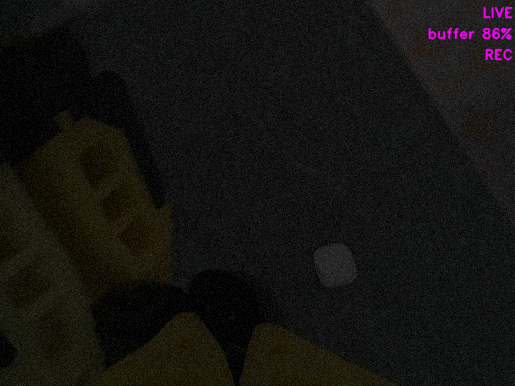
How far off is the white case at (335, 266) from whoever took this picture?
around 0.485 meters

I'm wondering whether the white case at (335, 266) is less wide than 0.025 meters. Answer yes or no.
no

